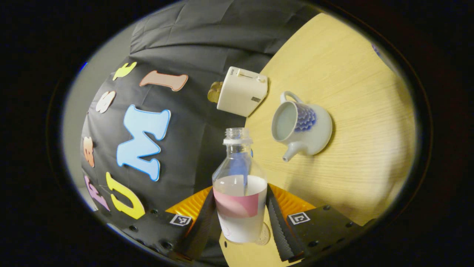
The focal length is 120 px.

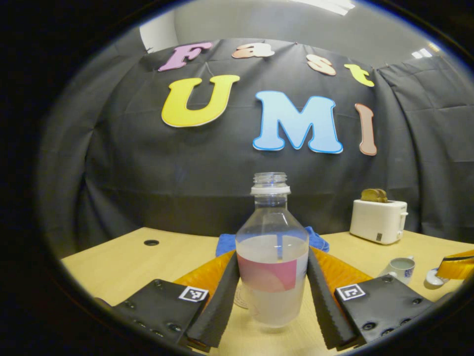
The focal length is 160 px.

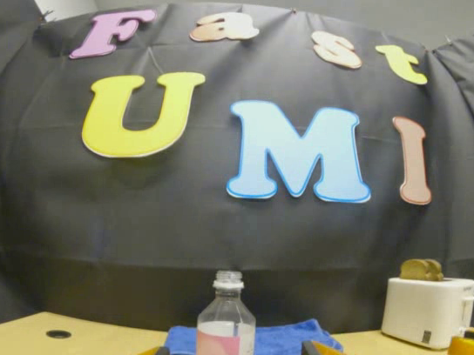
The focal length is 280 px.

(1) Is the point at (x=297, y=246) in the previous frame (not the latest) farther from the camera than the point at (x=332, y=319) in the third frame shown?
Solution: No.
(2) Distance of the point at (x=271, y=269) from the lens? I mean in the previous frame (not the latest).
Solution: About 93 mm.
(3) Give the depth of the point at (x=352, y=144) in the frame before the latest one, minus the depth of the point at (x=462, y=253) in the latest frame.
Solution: -134 mm.
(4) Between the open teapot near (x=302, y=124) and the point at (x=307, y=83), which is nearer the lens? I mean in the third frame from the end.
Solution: The open teapot near (x=302, y=124).
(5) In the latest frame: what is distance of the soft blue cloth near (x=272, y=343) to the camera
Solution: About 476 mm.
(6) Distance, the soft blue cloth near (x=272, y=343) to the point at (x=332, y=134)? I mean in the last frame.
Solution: About 612 mm.
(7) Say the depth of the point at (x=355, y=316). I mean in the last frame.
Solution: About 599 mm.
